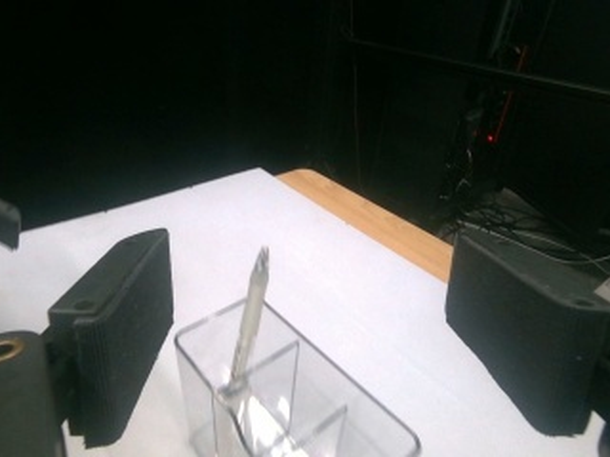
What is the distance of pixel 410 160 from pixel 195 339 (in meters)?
1.526

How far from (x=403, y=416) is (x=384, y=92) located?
1433mm

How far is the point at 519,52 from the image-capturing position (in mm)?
1872

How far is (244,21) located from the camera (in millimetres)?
1045

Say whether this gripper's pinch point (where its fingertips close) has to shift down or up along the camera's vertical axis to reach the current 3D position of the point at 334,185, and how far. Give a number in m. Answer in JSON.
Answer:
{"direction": "up", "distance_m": 0.076}

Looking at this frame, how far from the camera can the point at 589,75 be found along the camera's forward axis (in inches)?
66.10

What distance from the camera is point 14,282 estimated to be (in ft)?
1.280

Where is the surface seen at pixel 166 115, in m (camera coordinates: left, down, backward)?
(0.329, -0.269, -0.956)

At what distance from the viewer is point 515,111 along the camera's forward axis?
1.936 metres

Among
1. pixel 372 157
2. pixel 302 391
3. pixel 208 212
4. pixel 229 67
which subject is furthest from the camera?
pixel 372 157

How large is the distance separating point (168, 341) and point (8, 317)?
0.152m

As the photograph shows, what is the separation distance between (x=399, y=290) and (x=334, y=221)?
14.2 cm

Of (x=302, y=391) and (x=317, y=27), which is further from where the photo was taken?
(x=317, y=27)

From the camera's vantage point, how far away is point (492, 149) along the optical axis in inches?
78.86

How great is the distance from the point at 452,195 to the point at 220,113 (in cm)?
117.9

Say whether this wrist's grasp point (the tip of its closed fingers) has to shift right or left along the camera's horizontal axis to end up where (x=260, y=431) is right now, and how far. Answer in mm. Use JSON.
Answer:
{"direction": "left", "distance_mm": 27}

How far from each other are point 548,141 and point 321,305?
68.44 inches

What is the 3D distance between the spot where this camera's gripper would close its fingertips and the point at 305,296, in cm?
31.6

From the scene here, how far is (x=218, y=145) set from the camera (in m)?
1.129

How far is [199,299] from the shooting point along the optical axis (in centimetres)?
40.0

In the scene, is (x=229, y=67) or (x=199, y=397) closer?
(x=199, y=397)

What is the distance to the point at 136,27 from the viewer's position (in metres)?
0.815

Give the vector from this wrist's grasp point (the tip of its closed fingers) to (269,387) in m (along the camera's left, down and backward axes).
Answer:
(0.020, 0.090, -0.136)

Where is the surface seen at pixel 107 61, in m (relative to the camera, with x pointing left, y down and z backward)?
(0.396, -0.335, -0.795)

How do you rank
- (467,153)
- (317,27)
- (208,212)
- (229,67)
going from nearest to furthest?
1. (208,212)
2. (229,67)
3. (317,27)
4. (467,153)

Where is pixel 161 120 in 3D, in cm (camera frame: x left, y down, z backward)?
(34.0, -25.4, -94.9)
